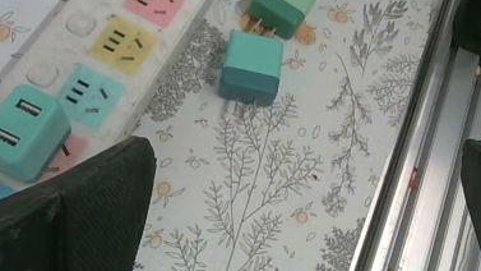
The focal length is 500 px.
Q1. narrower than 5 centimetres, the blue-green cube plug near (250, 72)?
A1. Yep.

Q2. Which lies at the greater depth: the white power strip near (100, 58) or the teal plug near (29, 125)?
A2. The white power strip.

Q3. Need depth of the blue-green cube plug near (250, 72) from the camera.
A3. 35.4 centimetres.

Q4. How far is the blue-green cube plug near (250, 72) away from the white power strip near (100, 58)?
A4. 10.0 centimetres.

